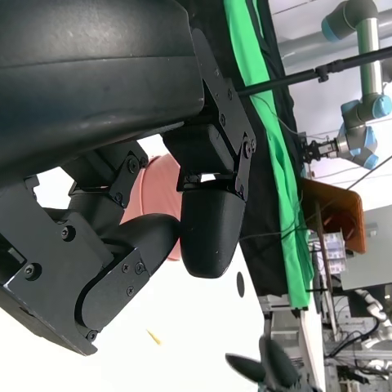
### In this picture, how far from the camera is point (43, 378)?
Looks like 23.9 cm.

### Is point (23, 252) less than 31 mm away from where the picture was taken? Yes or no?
no

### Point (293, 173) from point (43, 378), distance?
I'd say 104.3 cm.

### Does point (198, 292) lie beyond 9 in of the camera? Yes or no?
yes

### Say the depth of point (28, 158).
Around 6.3 cm.

